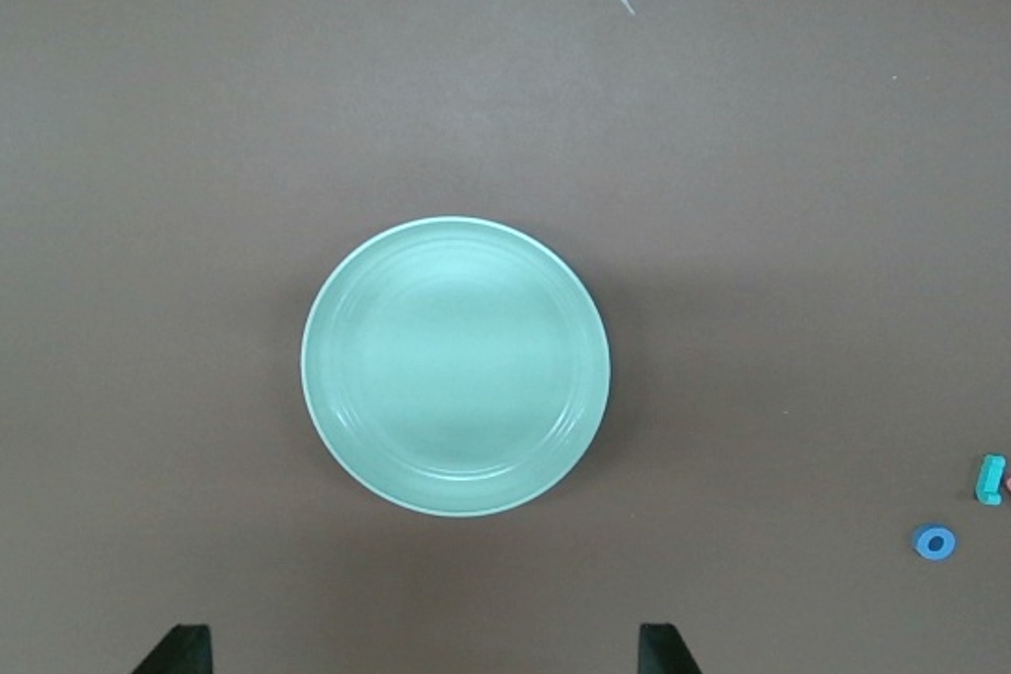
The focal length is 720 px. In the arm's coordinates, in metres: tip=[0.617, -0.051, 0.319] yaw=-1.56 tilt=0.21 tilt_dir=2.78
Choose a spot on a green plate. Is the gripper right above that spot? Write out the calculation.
Green plate: pixel (457, 345)
Where the gripper would land: (493, 325)
Gap right in the image ≈ -0.023 m
Gap up in the image ≈ -0.013 m
Image right, in the arm's axes = (cos(yaw), sin(yaw)) = (cos(-1.56), sin(-1.56)) = (0.011, -1.000)
Image up, in the arm's axes = (-sin(yaw), cos(yaw)) = (1.000, 0.011)
Move = gap right · image right + gap up · image up = -0.023 · (0.011, -1.000) + (-0.013) · (1.000, 0.011) = (-0.013, 0.023) m
Goal = tip + move = (0.617, -0.051) + (-0.013, 0.023) = (0.604, -0.028) m
Distance to move = √((-0.013)² + 0.023²) = 0.026 m
Lined up (within 0.02 m)? 0.026 ≥ 0.02, so no
